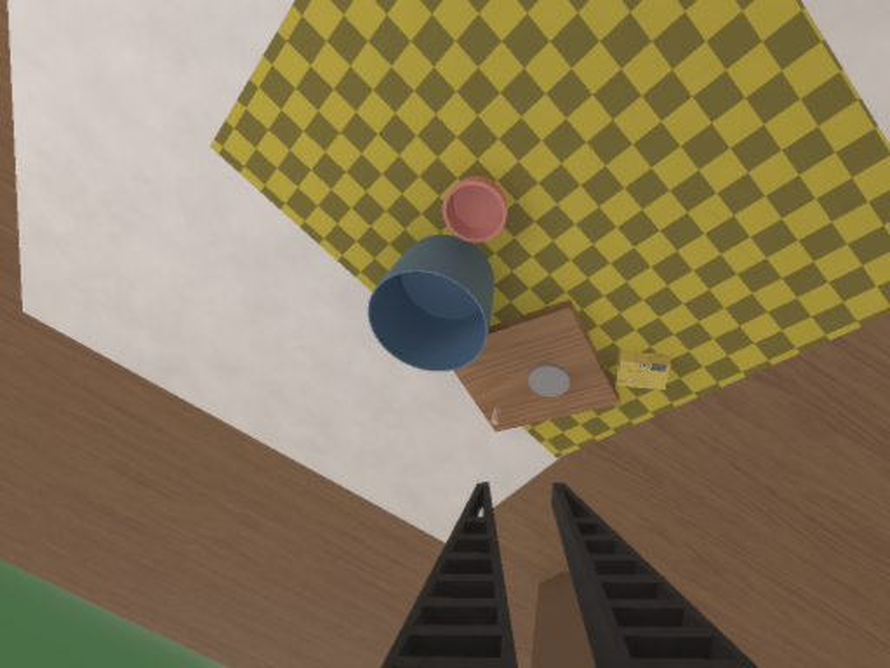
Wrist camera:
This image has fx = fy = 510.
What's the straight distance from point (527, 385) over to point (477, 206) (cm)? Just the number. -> 22.1
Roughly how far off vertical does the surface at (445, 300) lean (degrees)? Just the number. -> 90
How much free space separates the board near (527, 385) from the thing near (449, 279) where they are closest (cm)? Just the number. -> 2.0
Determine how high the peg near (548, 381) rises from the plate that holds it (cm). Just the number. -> 0.6
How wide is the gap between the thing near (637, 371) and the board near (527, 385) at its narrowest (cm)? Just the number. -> 0.7
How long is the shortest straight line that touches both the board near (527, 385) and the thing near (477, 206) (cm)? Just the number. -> 10.4
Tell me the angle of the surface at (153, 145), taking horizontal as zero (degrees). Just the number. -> 0
